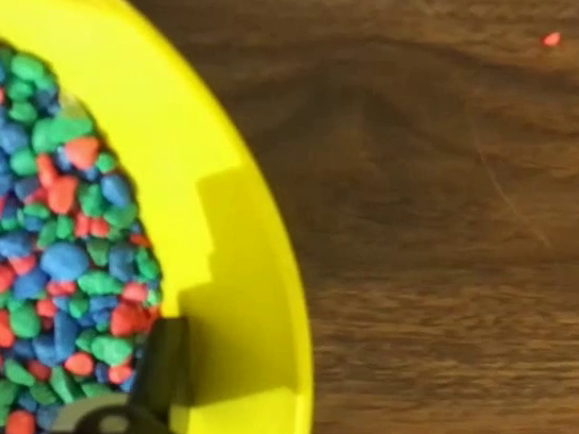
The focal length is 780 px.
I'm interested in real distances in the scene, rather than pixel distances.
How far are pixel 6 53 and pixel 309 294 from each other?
9.8 cm

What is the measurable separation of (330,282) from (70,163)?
0.08m

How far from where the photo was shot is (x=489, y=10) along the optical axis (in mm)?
214

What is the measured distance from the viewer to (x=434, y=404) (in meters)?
0.23

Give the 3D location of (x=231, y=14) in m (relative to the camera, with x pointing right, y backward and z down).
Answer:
(-0.014, -0.187, -0.048)

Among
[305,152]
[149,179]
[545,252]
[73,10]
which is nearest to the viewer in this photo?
[73,10]

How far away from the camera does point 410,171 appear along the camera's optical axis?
8.46 inches

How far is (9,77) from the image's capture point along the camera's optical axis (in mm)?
162

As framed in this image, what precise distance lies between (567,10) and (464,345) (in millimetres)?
100

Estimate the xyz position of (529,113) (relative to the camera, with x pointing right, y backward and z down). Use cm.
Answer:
(6.8, -22.6, -2.9)

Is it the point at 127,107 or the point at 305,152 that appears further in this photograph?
the point at 305,152

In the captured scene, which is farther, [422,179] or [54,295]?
[422,179]

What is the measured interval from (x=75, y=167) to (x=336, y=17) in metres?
0.08

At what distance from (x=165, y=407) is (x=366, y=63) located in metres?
0.11

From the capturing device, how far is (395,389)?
22.7 centimetres

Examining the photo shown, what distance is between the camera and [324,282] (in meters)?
0.21

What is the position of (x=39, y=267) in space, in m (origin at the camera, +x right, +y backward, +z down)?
(-0.056, -0.174, 0.011)

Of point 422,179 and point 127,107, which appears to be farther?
point 422,179

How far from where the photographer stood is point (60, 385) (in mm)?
177

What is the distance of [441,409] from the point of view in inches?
9.26

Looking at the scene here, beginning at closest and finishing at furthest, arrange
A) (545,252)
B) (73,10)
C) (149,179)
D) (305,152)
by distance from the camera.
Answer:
1. (73,10)
2. (149,179)
3. (305,152)
4. (545,252)

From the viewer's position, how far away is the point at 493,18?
0.21 metres

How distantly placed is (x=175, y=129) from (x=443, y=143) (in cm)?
8.9
